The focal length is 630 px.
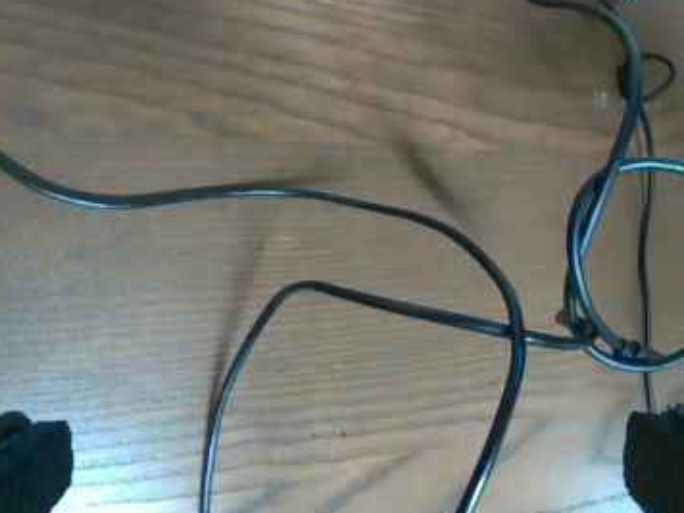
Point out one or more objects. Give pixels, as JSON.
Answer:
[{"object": "long cord", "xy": [118, 198]}]

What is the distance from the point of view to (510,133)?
1.363 feet

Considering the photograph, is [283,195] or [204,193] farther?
[283,195]

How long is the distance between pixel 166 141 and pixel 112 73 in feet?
0.129

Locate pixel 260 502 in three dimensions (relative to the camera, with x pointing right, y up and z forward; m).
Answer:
(-0.041, -0.124, 0.321)

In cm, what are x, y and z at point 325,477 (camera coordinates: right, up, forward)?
(-0.9, -11.8, 33.9)

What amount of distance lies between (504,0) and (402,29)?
9.4cm

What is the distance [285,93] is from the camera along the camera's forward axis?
0.336m

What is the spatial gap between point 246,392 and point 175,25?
0.188 meters

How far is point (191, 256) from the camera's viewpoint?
30.8cm

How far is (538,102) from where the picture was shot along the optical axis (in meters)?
0.430

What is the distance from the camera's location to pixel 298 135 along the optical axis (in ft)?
1.111

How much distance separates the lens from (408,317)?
0.369m

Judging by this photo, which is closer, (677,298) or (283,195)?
(283,195)

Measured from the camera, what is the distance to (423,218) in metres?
0.375

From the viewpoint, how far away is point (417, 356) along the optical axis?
1.220 feet

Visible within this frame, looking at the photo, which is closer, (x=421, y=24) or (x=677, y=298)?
(x=421, y=24)

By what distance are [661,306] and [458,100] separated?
24.3cm
